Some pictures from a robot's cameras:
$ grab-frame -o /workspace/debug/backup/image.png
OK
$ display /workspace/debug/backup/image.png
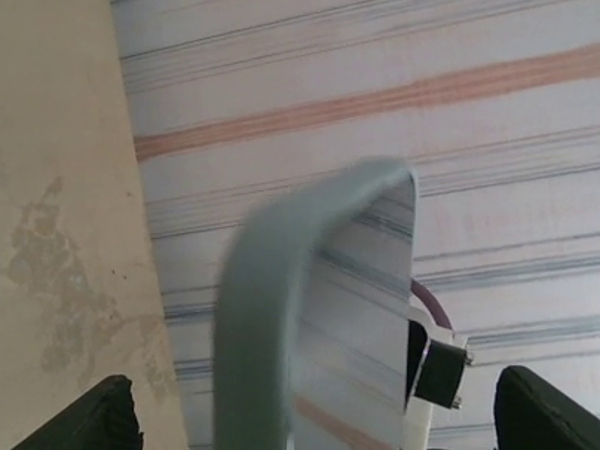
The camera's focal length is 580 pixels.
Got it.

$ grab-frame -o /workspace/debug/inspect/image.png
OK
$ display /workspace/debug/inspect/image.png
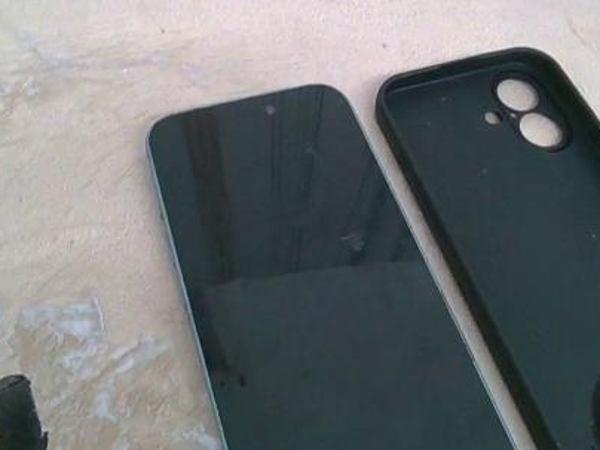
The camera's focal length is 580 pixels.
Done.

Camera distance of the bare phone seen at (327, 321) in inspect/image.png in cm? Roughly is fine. 16 centimetres
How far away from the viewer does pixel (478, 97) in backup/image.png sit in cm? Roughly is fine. 66 centimetres
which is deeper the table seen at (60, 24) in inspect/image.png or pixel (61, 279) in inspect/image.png The table seen at (60, 24) in inspect/image.png
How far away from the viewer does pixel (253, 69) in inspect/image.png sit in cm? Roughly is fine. 22 centimetres
